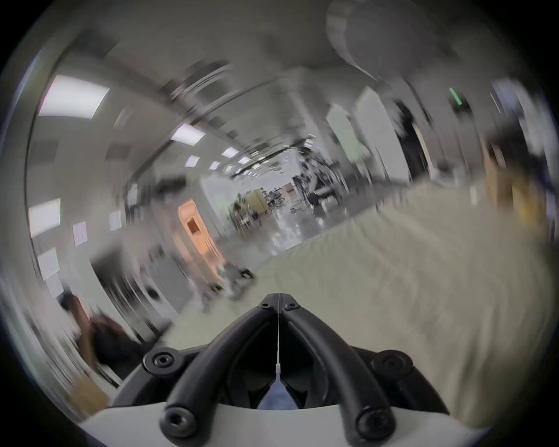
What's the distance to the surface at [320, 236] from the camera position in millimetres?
894 mm.

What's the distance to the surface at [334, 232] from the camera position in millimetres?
835 mm.

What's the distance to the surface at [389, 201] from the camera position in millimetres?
757 mm.

